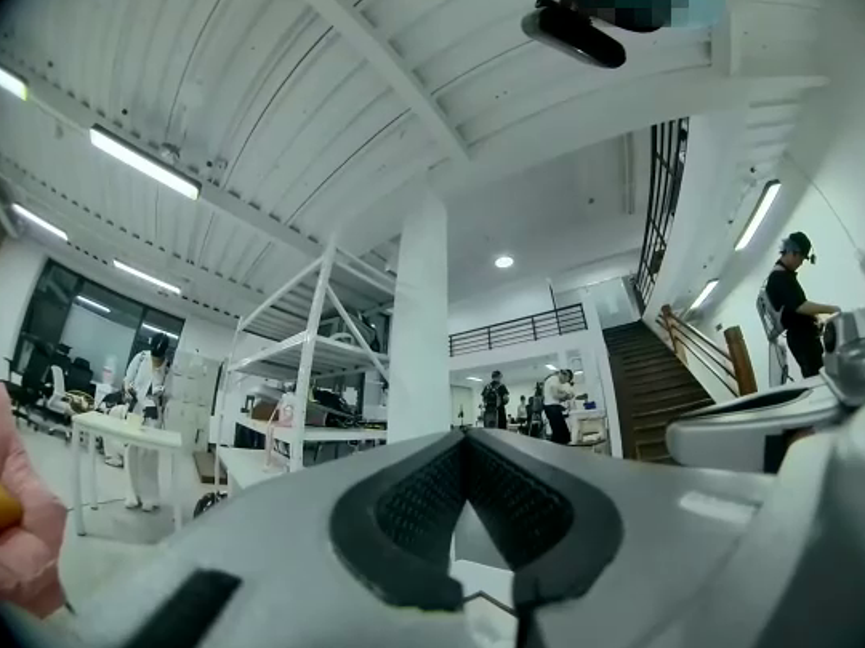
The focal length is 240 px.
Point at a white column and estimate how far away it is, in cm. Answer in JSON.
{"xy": [418, 325], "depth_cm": 120.3}
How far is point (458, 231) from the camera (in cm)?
599.8
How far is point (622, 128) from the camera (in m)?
1.09
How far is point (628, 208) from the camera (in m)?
5.29
